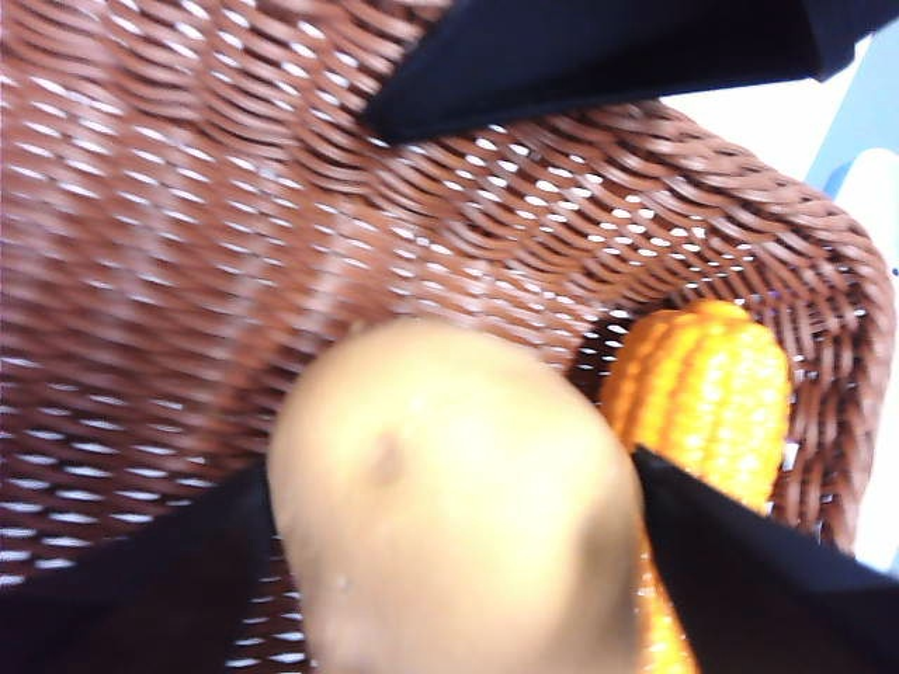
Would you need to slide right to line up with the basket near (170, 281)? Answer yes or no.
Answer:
no
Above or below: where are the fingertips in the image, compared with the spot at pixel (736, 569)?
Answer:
above
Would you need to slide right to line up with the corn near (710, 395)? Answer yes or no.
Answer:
yes
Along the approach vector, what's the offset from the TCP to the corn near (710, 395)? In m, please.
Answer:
0.054
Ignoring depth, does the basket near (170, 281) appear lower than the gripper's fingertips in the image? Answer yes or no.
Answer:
no
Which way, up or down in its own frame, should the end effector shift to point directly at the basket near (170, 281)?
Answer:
up
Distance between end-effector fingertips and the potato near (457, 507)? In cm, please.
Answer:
4.1
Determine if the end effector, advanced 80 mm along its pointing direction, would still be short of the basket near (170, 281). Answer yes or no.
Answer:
no
